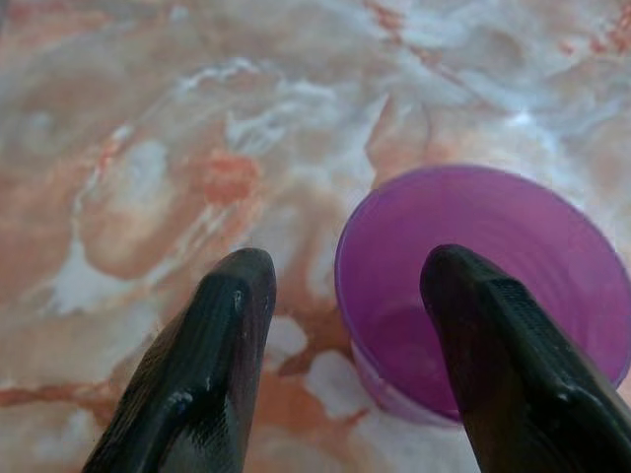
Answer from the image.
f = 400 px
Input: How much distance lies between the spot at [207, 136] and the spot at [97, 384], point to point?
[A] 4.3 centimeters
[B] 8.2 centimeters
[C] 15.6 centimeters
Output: C
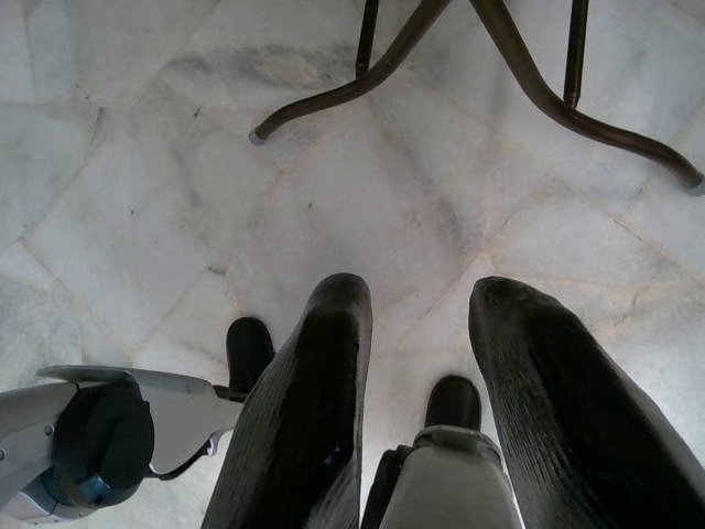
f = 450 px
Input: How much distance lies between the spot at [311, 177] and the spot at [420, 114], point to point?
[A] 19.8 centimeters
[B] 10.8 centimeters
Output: A
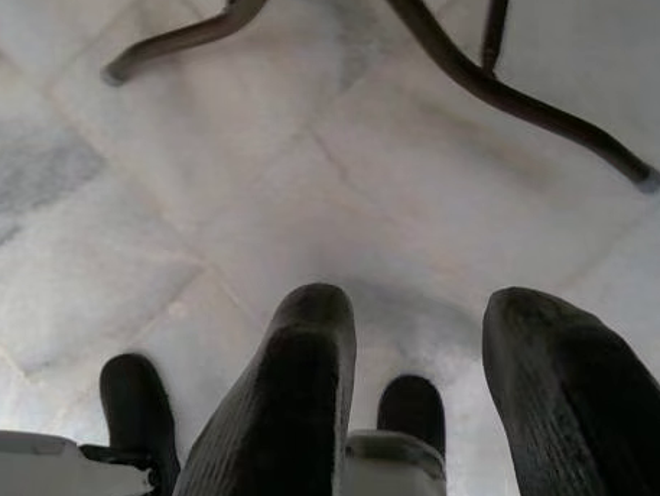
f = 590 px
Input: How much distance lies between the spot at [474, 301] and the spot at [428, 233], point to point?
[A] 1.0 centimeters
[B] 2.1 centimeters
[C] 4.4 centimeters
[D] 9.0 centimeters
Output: D
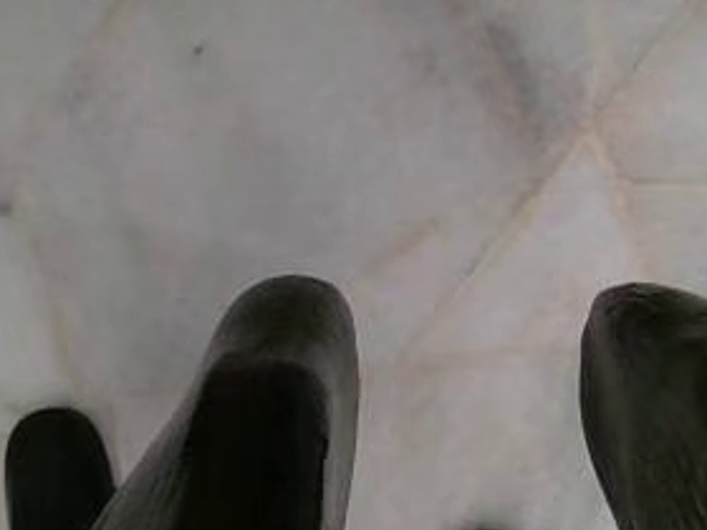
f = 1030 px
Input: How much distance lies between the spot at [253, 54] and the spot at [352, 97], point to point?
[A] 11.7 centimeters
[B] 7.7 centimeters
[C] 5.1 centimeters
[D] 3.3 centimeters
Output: B
